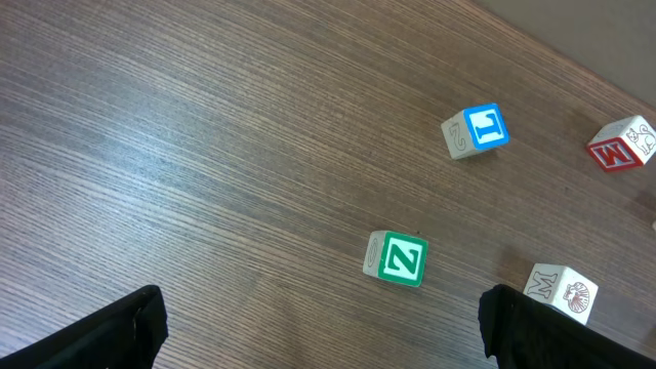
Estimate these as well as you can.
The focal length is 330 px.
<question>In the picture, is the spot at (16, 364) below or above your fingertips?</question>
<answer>below</answer>
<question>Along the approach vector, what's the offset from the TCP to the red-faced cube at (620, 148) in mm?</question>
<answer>183</answer>
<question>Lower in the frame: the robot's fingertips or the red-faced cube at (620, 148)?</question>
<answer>the robot's fingertips</answer>
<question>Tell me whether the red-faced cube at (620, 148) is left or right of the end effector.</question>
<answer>right</answer>
